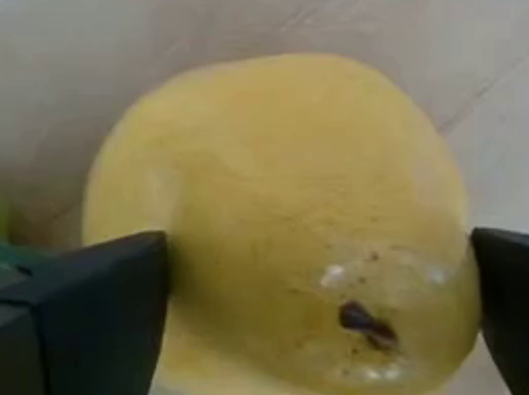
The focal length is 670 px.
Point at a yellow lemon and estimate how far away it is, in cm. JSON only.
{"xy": [289, 219], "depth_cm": 10.5}
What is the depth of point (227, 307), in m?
0.108
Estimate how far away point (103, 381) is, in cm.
8.2
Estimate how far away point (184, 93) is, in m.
0.127
